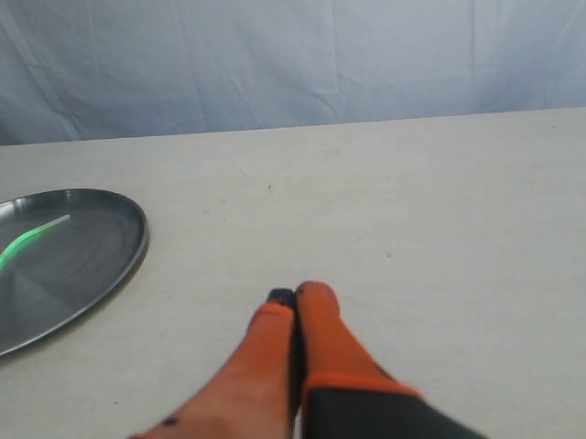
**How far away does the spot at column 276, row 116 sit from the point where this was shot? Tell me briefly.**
It's 72.5 cm away.

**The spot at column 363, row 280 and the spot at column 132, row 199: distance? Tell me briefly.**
Estimated: 30.3 cm.

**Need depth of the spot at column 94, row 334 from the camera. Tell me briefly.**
36.1 cm from the camera.

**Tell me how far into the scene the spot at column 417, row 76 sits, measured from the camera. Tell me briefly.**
Somewhere near 66.3 cm.

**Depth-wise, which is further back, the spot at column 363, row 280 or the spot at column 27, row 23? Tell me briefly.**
The spot at column 27, row 23, by depth.

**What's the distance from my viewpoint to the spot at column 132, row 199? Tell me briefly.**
The camera is 53.8 cm from the spot at column 132, row 199.

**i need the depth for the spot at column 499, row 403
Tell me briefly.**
That's 27.7 cm.

